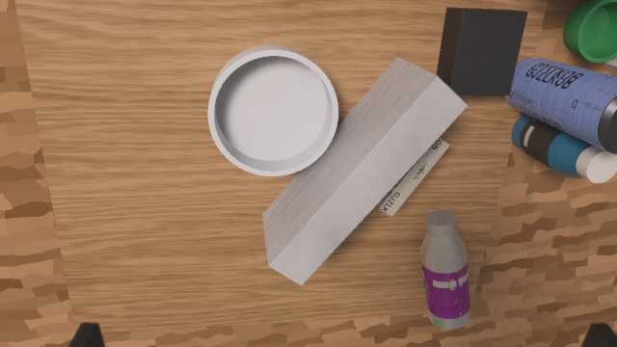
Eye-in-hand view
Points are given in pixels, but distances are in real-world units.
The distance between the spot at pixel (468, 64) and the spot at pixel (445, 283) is 226 mm.
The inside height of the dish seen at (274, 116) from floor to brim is 26 mm.
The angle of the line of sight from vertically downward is 25°.
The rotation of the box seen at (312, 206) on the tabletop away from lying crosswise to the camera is 50°.
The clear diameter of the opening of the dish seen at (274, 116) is 102 mm.
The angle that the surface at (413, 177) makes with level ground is 1°.
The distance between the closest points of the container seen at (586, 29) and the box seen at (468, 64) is 61 mm.
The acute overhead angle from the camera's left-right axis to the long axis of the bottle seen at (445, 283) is 78°.
